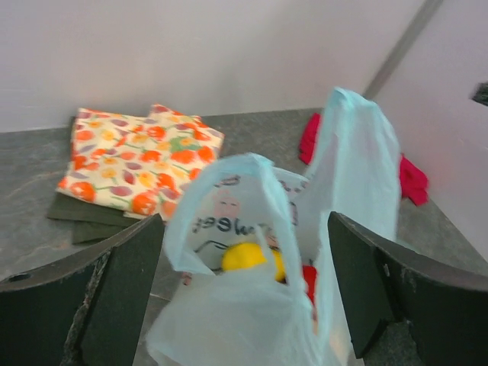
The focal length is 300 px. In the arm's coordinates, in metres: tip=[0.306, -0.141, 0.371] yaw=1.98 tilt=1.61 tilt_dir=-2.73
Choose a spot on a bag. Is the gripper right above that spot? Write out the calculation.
Bag: at (206, 329)
Where the gripper would land: (202, 314)
Error right in the picture ~ 0.005 m
Error up in the picture ~ -0.012 m
Picture right, in the arm's axes = (cos(yaw), sin(yaw)) = (cos(1.98), sin(1.98)) = (-0.398, 0.917)
Picture up, in the arm's axes = (-sin(yaw), cos(yaw)) = (-0.917, -0.398)
Move = error right * picture right + error up * picture up = 0.005 * (-0.398, 0.917) + (-0.012) * (-0.917, -0.398) = (0.009, 0.009) m
Target = tip + move = (0.306, -0.141) + (0.009, 0.009) = (0.315, -0.132) m
Length of the move = sqrt(0.009**2 + 0.009**2) = 0.013 m
Lined up (within 0.02 m)? 0.013 < 0.02, so yes
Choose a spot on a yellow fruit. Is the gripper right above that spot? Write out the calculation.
Yellow fruit: at (242, 255)
Where the gripper would land: (202, 314)
Error right in the picture ~ 0.069 m
Error up in the picture ~ 0.137 m
Picture right, in the arm's axes = (cos(yaw), sin(yaw)) = (cos(1.98), sin(1.98)) = (-0.398, 0.917)
Picture up, in the arm's axes = (-sin(yaw), cos(yaw)) = (-0.917, -0.398)
Move = error right * picture right + error up * picture up = 0.069 * (-0.398, 0.917) + 0.137 * (-0.917, -0.398) = (-0.153, 0.009) m
Target = tip + move = (0.306, -0.141) + (-0.153, 0.009) = (0.153, -0.132) m
Length of the move = sqrt((-0.153)**2 + 0.009**2) = 0.153 m
Lined up (within 0.02 m)? 0.153 >= 0.02, so no
